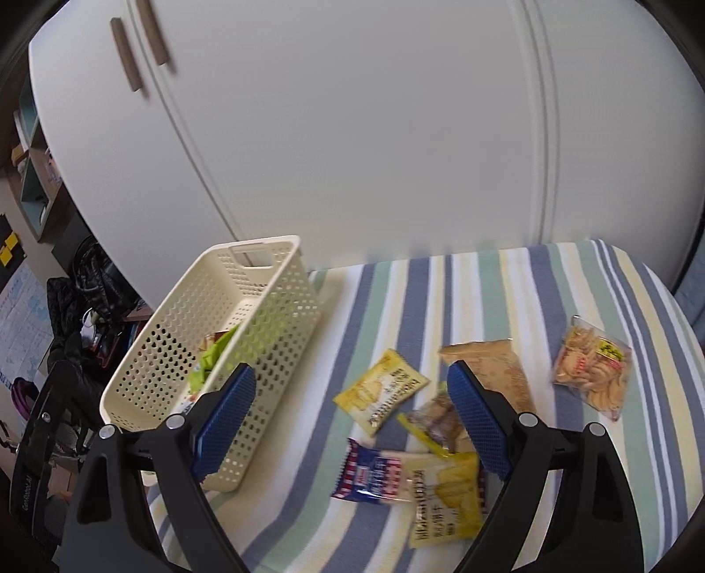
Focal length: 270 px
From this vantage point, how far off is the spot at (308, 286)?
13.1 inches.
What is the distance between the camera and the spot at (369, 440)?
8.9 inches.
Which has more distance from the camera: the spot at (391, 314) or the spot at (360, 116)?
The spot at (391, 314).
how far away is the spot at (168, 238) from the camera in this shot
17.1 inches.
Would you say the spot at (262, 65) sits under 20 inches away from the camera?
Yes.
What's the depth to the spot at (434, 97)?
9.1 inches.
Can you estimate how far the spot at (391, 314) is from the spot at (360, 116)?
9.5 inches.
